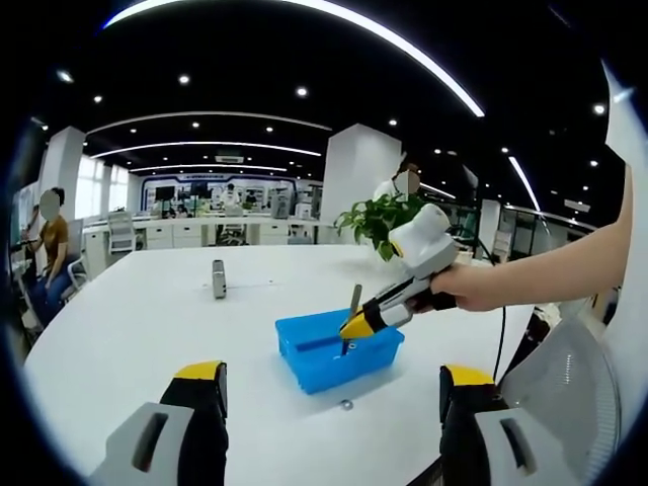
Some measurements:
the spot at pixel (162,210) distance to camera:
138 inches
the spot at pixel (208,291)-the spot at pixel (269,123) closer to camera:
the spot at pixel (208,291)
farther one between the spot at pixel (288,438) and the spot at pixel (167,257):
the spot at pixel (167,257)
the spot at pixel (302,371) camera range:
9 inches
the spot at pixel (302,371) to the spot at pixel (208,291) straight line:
16 inches
